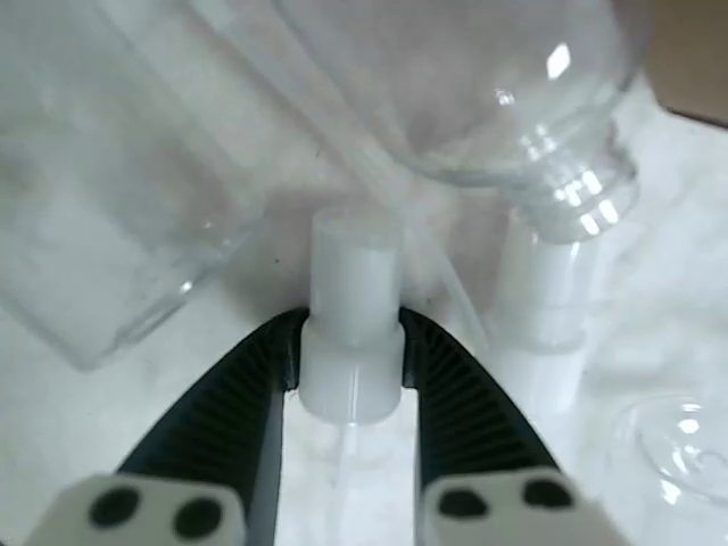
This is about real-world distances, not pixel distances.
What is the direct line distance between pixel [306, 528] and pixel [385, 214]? around 10.2 cm
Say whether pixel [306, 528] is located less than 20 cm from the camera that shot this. yes
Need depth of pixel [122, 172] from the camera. around 11.2 cm
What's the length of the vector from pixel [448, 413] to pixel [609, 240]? around 6.2 cm
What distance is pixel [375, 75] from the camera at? around 10.7 cm
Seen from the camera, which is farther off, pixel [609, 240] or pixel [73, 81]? pixel [609, 240]
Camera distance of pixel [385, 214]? around 11.9 cm
